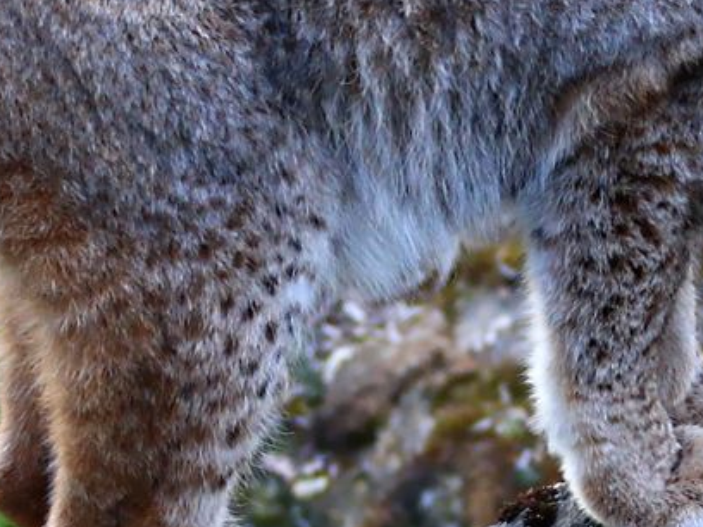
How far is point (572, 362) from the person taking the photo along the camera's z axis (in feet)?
14.1

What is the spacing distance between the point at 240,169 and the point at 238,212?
0.29 feet

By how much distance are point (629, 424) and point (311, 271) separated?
83 centimetres

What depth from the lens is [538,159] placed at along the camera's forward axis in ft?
14.3

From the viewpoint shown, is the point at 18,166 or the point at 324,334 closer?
the point at 18,166

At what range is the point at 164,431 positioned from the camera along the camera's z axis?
4.00 metres

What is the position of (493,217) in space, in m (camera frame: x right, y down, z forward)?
(0.34, -0.11, 4.50)

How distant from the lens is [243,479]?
4.23 metres

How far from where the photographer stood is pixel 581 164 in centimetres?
425

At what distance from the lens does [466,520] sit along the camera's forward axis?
624 cm

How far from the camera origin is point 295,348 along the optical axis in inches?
161

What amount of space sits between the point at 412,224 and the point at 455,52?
44 centimetres

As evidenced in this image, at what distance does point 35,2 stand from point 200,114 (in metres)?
0.40

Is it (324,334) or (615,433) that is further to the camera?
(324,334)

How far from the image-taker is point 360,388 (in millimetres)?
6583

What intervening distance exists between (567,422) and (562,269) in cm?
35

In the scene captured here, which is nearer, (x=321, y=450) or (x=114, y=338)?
(x=114, y=338)

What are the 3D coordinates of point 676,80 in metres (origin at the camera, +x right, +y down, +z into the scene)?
(0.73, -0.41, 4.22)

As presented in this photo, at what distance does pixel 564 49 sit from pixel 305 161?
643 mm

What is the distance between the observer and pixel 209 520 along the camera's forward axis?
4.15 m

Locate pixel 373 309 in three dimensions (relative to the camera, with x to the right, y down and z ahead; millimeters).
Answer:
(79, 165, 6876)
